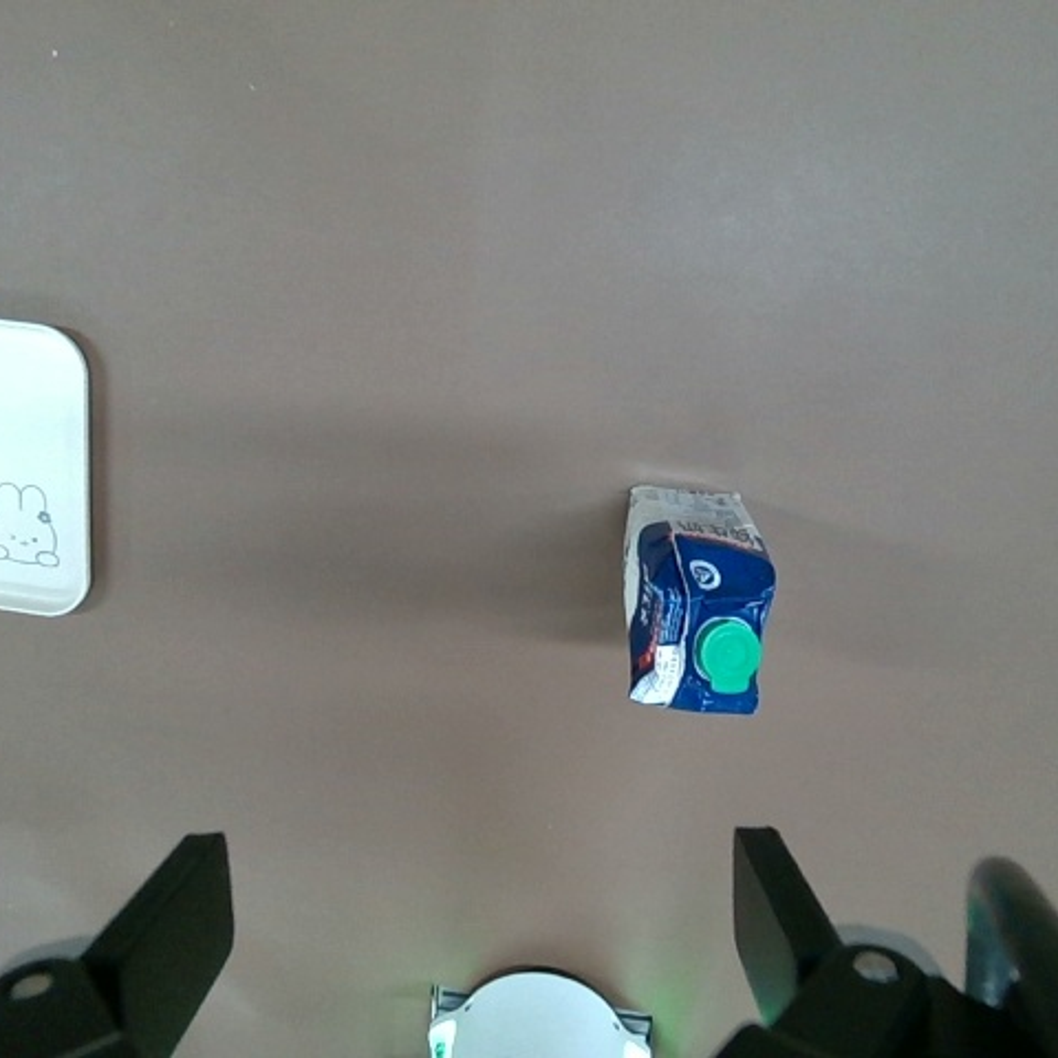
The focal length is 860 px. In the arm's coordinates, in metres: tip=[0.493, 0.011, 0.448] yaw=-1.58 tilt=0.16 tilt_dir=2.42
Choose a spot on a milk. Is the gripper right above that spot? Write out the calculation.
Milk: pixel (699, 627)
Going straight down, the gripper lands at: (585, 465)
Error right in the picture ≈ 0.064 m
Error up in the picture ≈ -0.047 m
Picture right, in the arm's axes = (cos(yaw), sin(yaw)) = (cos(-1.58), sin(-1.58)) = (-0.009, -1.000)
Picture up, in the arm's axes = (-sin(yaw), cos(yaw)) = (1.000, -0.009)
Move = error right * picture right + error up * picture up = 0.064 * (-0.009, -1.000) + (-0.047) * (1.000, -0.009) = (-0.048, -0.064) m
New position = tip + move = (0.493, 0.011) + (-0.048, -0.064) = (0.445, -0.053) m
Length of the move = sqrt((-0.048)^2 + (-0.064)^2) = 0.080 m
Lined up (within 0.02 m)? 0.080 >= 0.02, so no
